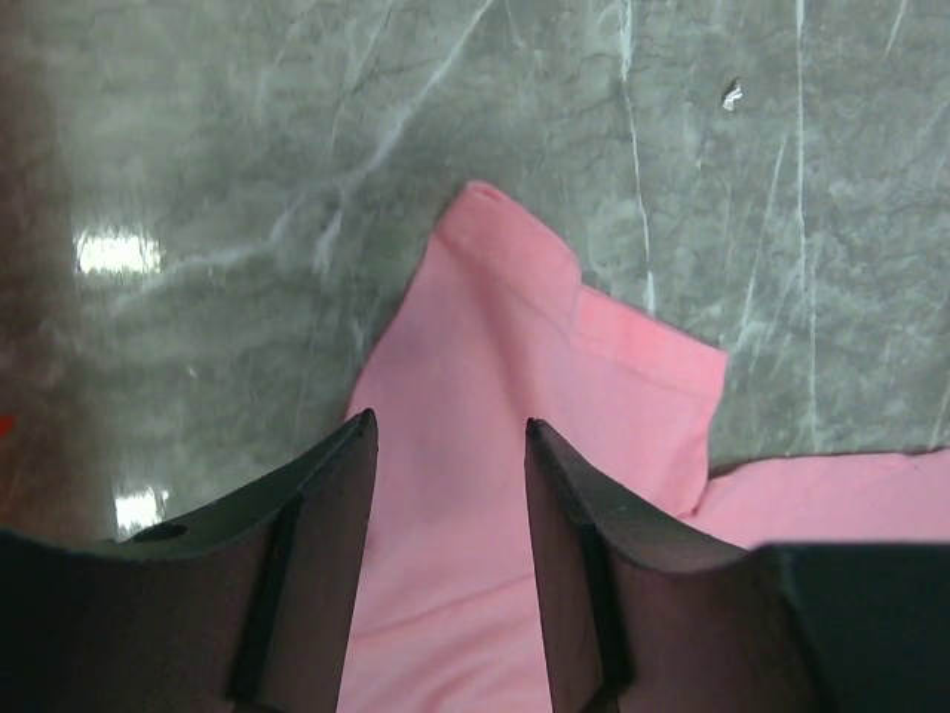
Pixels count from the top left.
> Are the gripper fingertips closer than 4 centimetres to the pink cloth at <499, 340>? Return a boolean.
False
